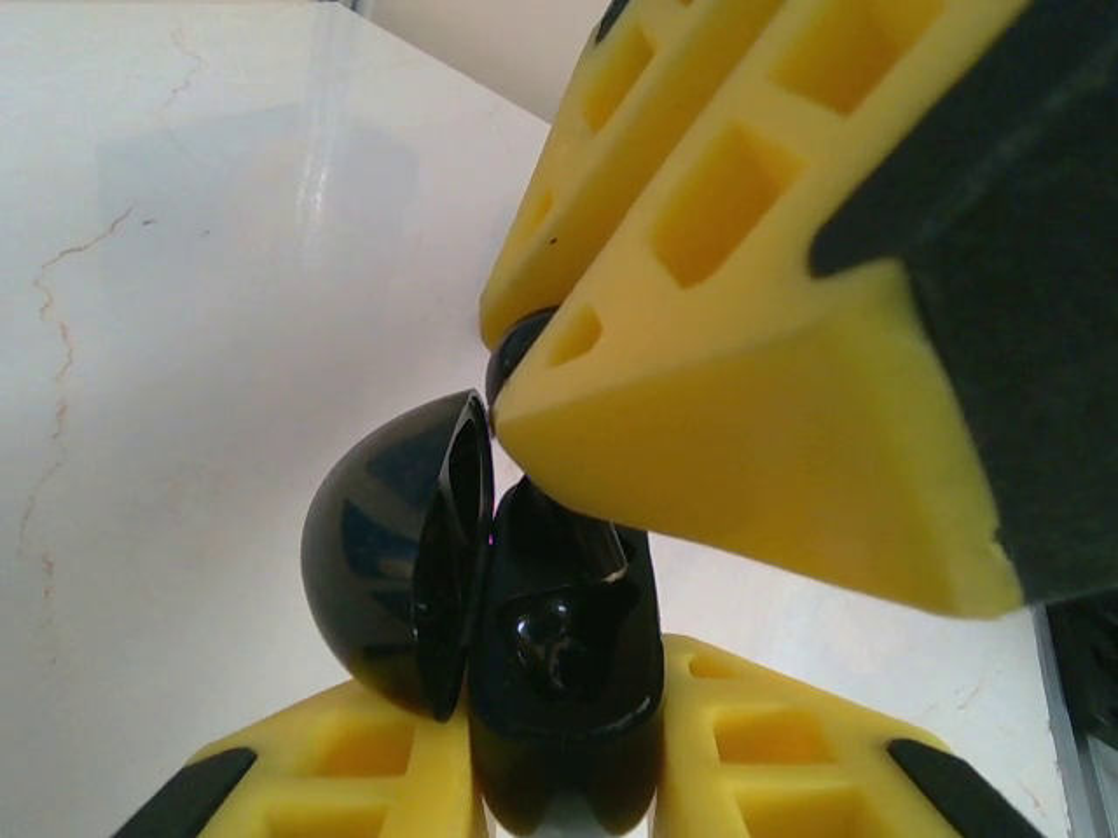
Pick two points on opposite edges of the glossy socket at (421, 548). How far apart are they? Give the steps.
Real size ~ 2.1 cm
Edges: (304, 528), (485, 560)
Size in the image = sqrt((485 - 304)**2 + (560 - 528)**2) = 184 px
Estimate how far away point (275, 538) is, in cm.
23.2
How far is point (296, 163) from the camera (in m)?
0.419
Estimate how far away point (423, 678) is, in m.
0.061
